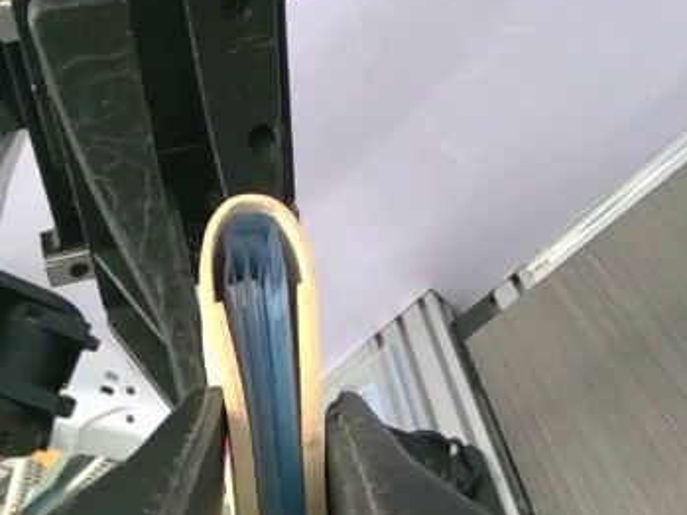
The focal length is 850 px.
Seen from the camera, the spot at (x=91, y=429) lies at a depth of 49.9 centimeters.
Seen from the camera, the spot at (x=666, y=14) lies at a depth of 75.5 centimeters.
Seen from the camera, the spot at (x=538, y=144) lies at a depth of 80.8 centimeters.
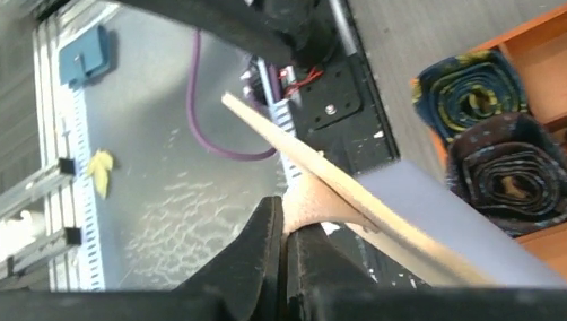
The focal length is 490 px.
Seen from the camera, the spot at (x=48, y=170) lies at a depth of 79.8 centimeters.
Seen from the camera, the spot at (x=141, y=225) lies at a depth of 69.8 centimeters.
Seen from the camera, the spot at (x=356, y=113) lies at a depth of 54.5 centimeters.
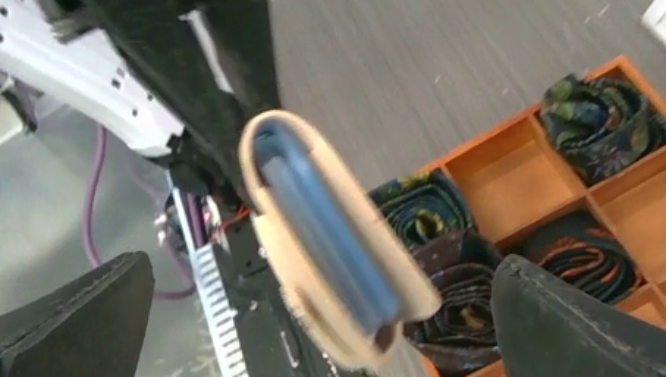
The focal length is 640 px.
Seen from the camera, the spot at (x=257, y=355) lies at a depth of 58.4 centimeters.
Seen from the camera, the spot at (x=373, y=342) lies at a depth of 18.4 centimeters.
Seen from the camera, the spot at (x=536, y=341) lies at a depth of 11.5 centimeters.
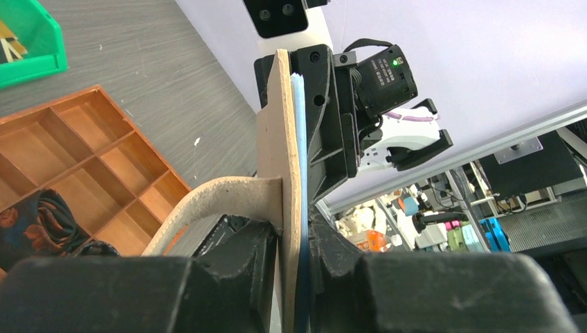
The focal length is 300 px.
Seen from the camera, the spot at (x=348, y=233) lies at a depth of 99.6 centimeters.
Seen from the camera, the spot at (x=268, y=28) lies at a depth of 22.9 centimeters.
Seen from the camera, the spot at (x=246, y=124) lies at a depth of 84.7 centimeters.
